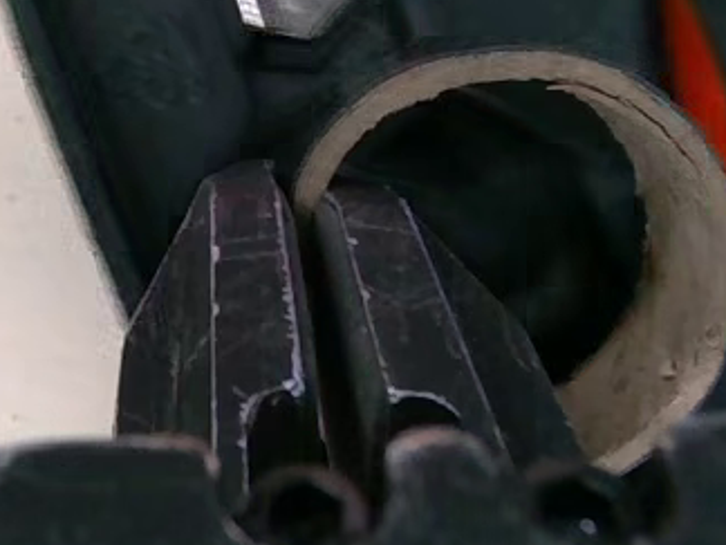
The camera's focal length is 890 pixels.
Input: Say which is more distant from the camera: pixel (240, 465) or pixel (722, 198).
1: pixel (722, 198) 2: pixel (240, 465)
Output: 1
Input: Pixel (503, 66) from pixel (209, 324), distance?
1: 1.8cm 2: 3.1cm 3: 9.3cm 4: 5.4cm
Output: 4
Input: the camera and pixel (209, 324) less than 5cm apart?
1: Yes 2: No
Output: 2
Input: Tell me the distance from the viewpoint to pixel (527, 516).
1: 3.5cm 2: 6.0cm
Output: 2
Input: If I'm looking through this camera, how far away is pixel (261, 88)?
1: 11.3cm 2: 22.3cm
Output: 1
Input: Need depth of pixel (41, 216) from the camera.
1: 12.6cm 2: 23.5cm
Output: 1
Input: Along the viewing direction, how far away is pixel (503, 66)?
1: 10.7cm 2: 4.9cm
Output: 1
